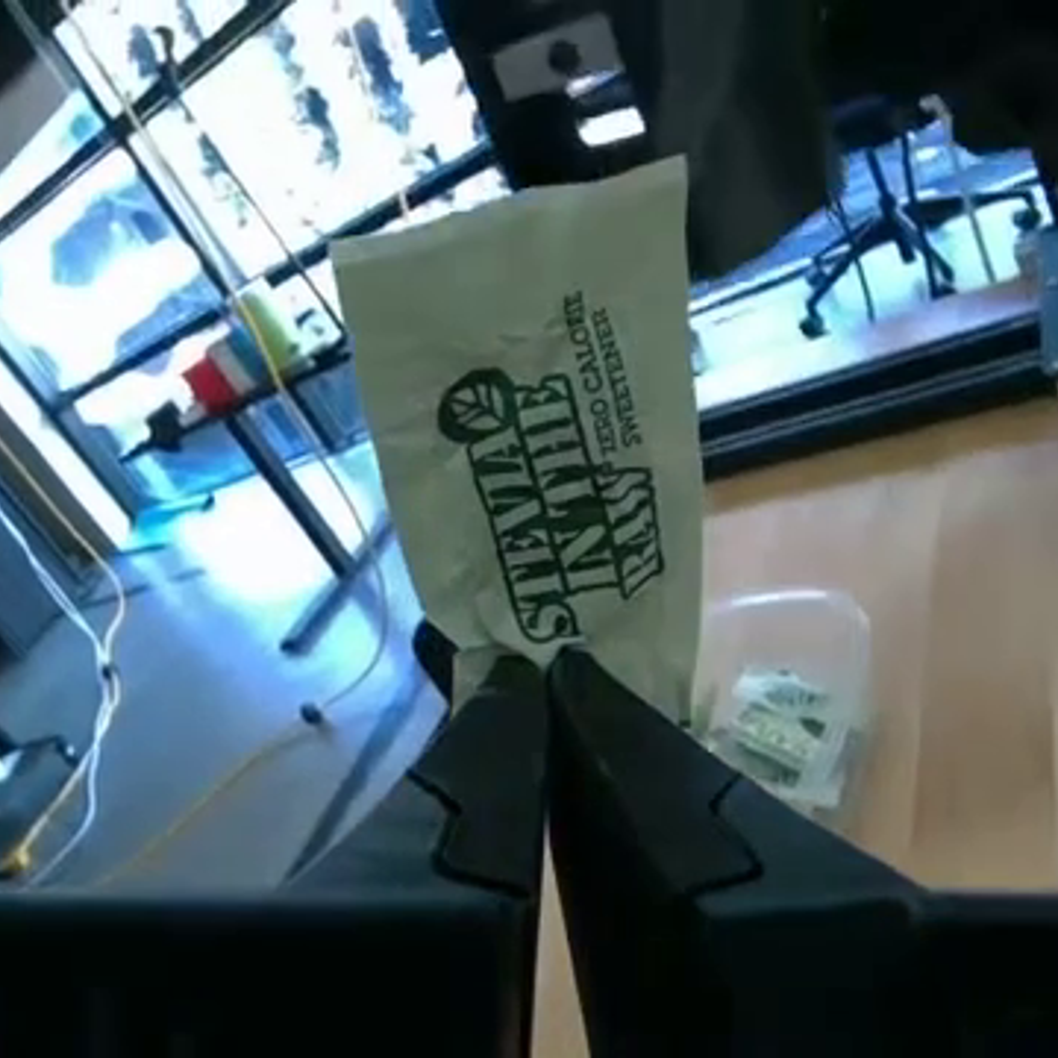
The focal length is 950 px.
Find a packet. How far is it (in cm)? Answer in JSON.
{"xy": [536, 442], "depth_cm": 10.4}
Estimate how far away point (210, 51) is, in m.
3.475
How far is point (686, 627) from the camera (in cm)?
10.9
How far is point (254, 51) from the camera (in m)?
3.419
